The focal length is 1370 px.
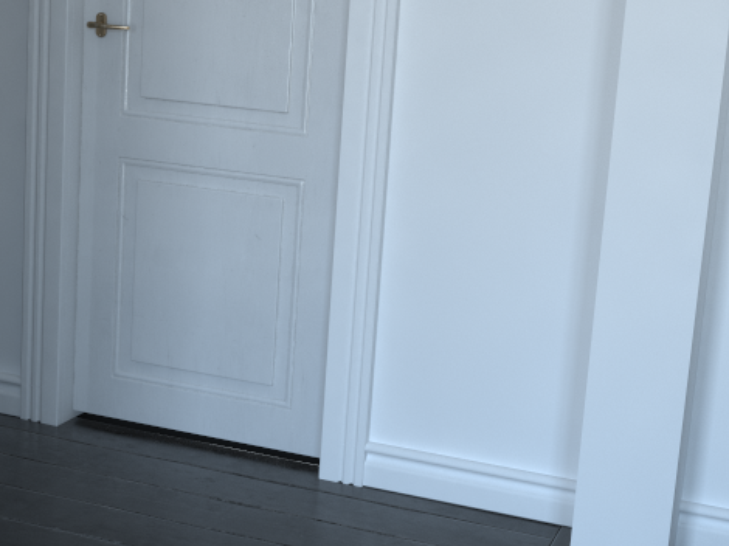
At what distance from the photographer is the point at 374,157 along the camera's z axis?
3.40m

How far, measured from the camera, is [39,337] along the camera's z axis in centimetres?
384

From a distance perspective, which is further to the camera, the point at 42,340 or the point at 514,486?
the point at 42,340

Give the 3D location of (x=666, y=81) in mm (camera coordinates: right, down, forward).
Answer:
(654, -416, 2945)

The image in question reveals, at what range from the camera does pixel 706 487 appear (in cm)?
329

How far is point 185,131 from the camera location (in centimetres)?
365

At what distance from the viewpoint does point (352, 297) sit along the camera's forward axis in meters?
3.49

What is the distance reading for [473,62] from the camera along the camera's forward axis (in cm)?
329

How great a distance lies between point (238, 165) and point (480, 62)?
2.40 ft

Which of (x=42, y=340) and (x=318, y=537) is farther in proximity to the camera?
(x=42, y=340)

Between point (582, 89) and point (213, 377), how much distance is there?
1.30 meters

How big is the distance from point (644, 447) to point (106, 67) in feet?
5.73

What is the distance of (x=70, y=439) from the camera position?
3.77m

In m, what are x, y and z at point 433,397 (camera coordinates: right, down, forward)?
(0.18, 0.32, 3.49)

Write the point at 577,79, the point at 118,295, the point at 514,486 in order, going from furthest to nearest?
the point at 118,295
the point at 514,486
the point at 577,79

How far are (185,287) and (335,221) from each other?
53 centimetres

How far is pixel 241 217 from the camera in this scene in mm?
3642

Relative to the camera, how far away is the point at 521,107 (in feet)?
10.7

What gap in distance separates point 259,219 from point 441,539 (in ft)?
3.17

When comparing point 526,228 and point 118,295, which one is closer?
point 526,228

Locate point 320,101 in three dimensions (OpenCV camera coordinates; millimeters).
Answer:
(-114, -441, 3501)

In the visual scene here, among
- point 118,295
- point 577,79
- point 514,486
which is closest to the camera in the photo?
point 577,79

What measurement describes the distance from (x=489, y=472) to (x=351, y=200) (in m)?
0.77
